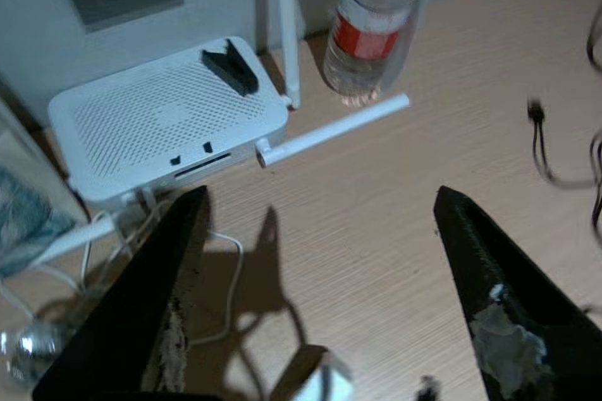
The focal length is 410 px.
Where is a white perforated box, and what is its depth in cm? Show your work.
Location: (137, 119)
Endpoints: (64, 157), (274, 87)
Size in the image = √((274 - 64)² + (157 - 87)²) = 221 px
Real size ≈ 20.6 cm
Distance = focal length · real size / size in the image = 410 · 20.6 / 221 = 38.2 cm
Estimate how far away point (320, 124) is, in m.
0.436
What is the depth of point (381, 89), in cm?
45.1
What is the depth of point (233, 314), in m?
0.366
